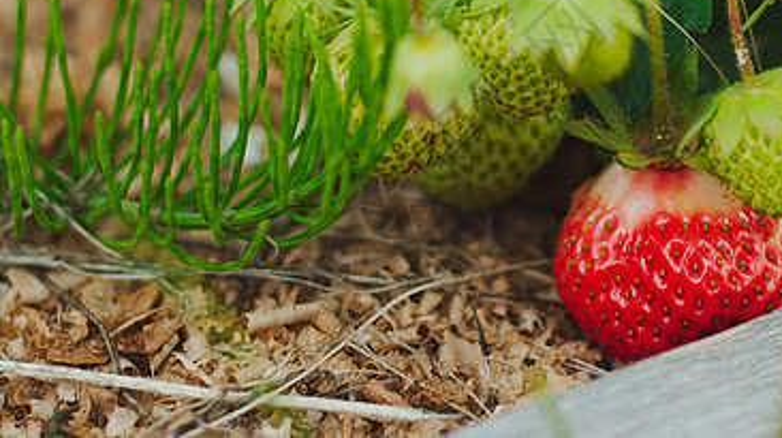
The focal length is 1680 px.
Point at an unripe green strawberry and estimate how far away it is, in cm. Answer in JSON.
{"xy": [415, 97], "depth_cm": 19.2}
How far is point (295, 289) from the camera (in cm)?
24.9
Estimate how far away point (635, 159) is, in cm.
22.8
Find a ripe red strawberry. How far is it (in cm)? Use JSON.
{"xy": [680, 259], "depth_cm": 22.5}
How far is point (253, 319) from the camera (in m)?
0.239
